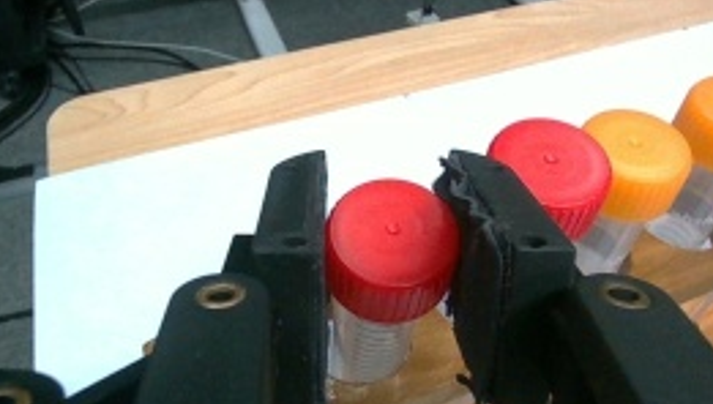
**Question:** Depth estimate for the surface at <94, 105>, please. Answer in meters. No need to be exact.
**Answer:** 0.36 m

**Question:** In three-dimensional space, how far apart are the surface at <329, 36> and the surface at <610, 367>, in meters? No need to be exact.
**Answer:** 1.55 m

**Question:** How far away does the surface at <195, 143> sit from the point where this was shot, in meters? No need to be exact.
**Answer:** 0.31 m

**Question:** Compute the depth of the surface at <618, 208> in camera coordinates. Answer in meters. No need to be exact.
**Answer:** 0.12 m

